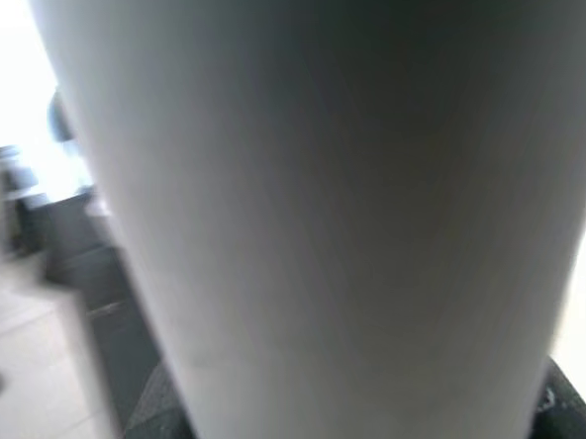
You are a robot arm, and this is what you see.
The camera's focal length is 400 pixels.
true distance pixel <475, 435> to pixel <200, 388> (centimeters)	4.3
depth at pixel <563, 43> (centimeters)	3.8
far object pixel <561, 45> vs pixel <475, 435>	pixel <475, 435>
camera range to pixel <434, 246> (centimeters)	4.4
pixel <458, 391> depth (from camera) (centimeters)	5.6
